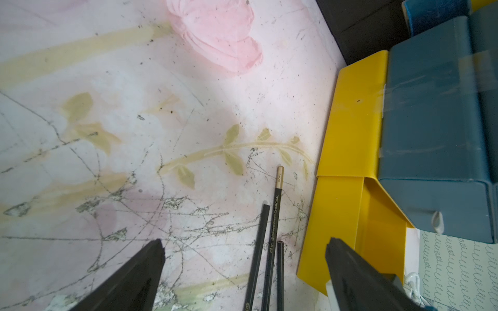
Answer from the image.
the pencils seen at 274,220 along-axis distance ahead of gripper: 8 cm
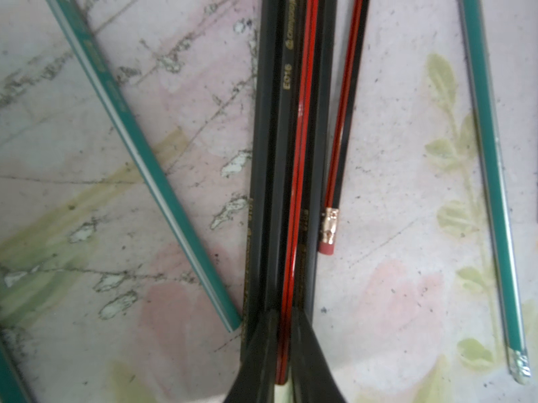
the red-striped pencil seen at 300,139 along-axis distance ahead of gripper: 3 cm
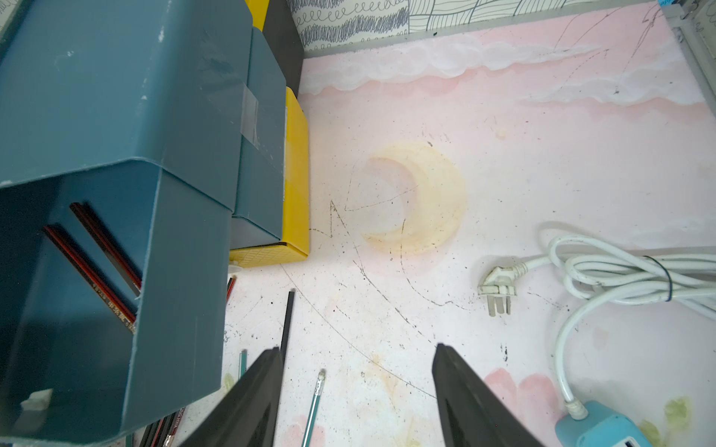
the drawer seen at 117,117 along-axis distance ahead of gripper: 8 cm
